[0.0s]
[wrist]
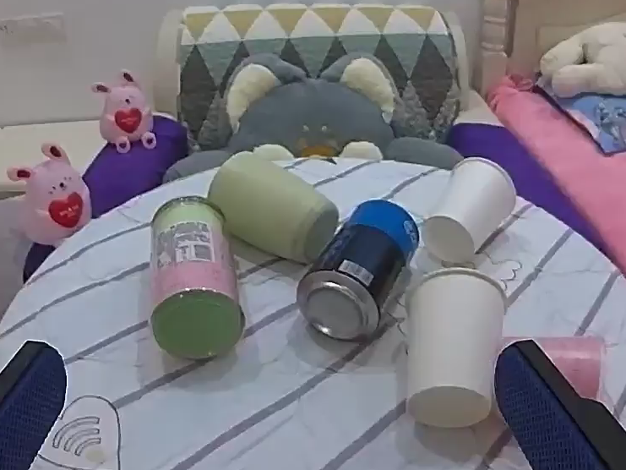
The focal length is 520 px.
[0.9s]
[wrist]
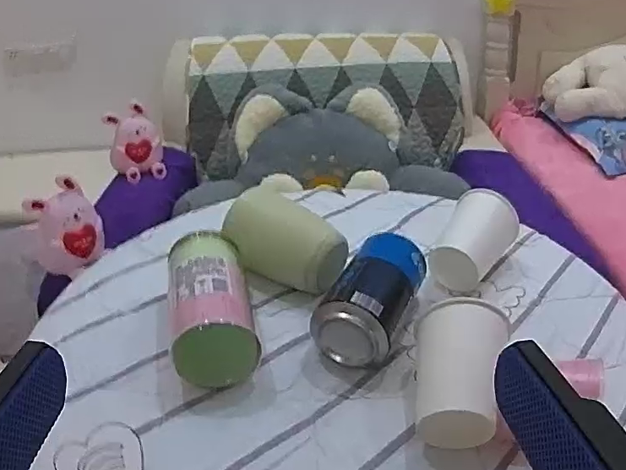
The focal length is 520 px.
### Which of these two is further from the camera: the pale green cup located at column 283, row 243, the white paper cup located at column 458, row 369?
The pale green cup.

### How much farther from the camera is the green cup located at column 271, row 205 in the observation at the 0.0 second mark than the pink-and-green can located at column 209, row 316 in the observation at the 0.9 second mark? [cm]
9.5cm.

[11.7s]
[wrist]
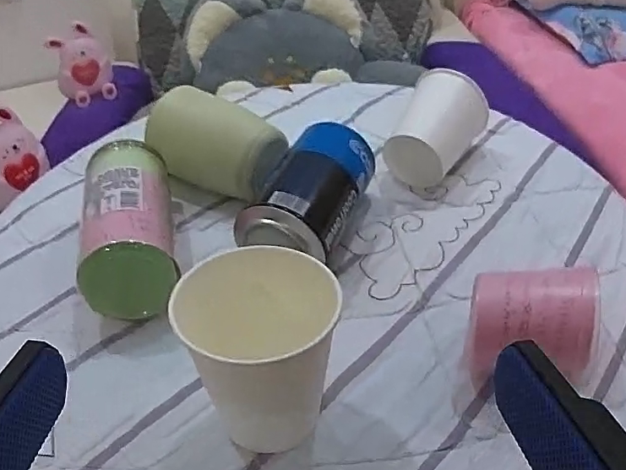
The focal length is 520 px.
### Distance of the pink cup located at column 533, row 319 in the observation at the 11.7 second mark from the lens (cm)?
23.2cm.

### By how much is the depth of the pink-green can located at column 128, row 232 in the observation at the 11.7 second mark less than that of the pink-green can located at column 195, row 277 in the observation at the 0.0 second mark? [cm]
4.7cm.

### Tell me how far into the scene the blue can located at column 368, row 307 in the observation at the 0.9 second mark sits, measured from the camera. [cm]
37.3cm.

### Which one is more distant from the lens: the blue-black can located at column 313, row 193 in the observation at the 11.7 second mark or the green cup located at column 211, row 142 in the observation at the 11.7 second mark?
The green cup.

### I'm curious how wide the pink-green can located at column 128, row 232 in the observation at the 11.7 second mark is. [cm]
6.2cm.

